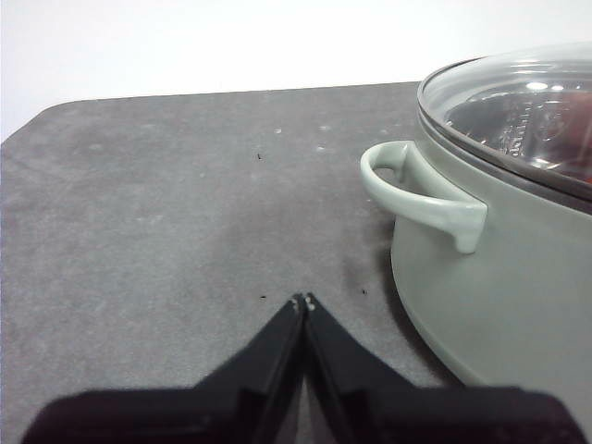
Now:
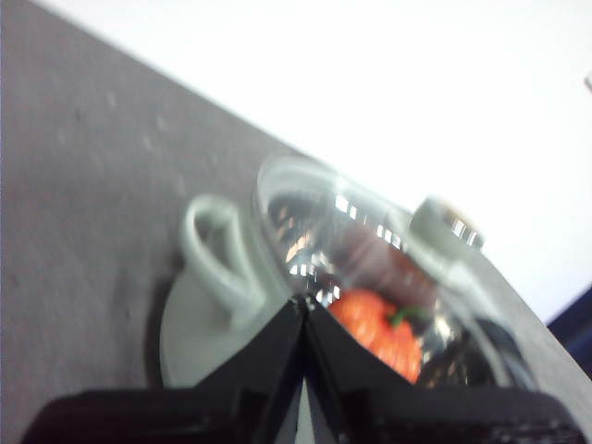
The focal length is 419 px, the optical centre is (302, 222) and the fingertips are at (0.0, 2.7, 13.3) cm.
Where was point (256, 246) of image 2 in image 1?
[453, 158]
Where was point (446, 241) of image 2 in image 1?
out of view
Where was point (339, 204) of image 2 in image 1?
[534, 87]
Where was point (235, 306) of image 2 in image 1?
[453, 224]
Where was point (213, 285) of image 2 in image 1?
[417, 211]
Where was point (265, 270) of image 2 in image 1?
[476, 174]
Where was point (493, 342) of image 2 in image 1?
out of view
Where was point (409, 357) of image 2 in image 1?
out of view
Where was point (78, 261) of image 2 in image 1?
[304, 262]
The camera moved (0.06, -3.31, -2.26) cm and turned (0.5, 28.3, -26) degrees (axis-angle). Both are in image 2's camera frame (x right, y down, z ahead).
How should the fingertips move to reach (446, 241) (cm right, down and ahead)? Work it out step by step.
Same point in image 1: out of view, so can't triangulate
Depth ≈ 27.8 cm
Right of the camera = (x - centre x) · depth / focal length = (446 - 302) · 27.8 / 419 = 9.6 cm
Down from the camera = (y - centre y) · depth / focal length = (241 - 222) · 27.8 / 419 = 1.3 cm
From the fingertips = (right, down, depth) - fingertips = (9.6, 1.3, 27.8) - (0.0, 2.7, 13.3) = (9.6, -1.4, 14.5) cm
Is that point where the fingertips would close? no
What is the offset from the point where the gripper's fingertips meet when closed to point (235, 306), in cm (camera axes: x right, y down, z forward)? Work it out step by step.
Same point in image 1: (453, 224)
Lens distortion: small
With the camera's turn undone = (453, 224) rotated by (-0.5, -28.3, 26) degrees = (230, 245)
Parallax in y = 245 - 306 = -61 px
Pixels from centre = 245 - 222 = 23 px
Depth = (focal length · move down - pixels from centre · move ahead) / parallax = (419 · (-3.31) - 23 · (-2.26)) / (-61) = (-1386.89 - (-51.98)) / (-61) = -1334.91 / (-61) = 21.9 cm
Right of the camera = (x - centre x) · depth / focal length = (235 - 302) · 21.9 / 419 = -3.5 cm
Down from the camera = (y - centre y) · depth / focal length = (306 - 222) · 21.9 / 419 = 4.4 cm
From the fingertips = (right, down, depth) - fingertips = (-3.5, 4.4, 21.9) - (0.0, 2.7, 13.3) = (-3.5, 1.7, 8.6) cm
Is that point where the fingertips would close? no
